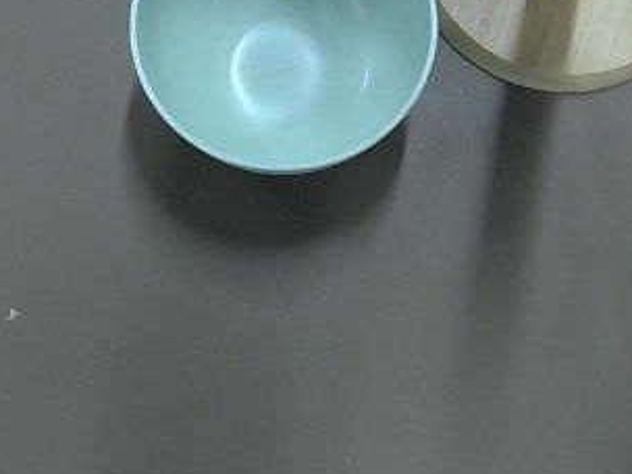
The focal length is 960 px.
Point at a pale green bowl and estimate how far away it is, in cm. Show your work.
Pixel: (281, 7)
Edges: (132, 28), (435, 28)
Size in pixels = 435 − 132 = 303 px
Physical size ≈ 13.3 cm
Depth = focal length × physical size / size in pixels = 960 × 13.3 / 303 = 42.1 cm
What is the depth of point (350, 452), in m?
0.436
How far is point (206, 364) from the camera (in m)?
0.445
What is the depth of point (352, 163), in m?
0.464
